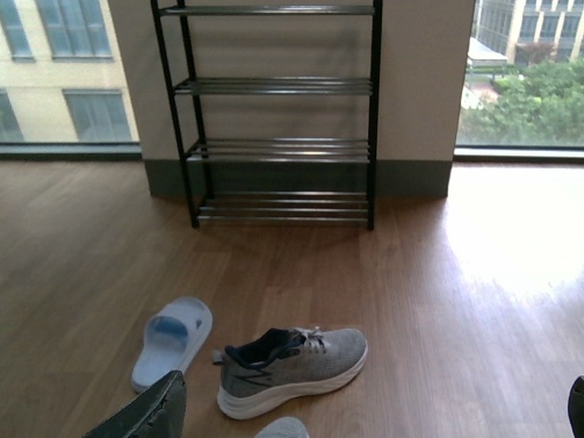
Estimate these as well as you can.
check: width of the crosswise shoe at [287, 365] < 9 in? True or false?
true
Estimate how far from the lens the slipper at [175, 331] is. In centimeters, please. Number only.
80.0
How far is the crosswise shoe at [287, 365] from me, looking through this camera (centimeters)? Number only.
69.9
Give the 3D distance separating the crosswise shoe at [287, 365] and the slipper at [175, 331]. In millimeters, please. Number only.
232
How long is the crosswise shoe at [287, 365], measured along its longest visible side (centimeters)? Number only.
24.6
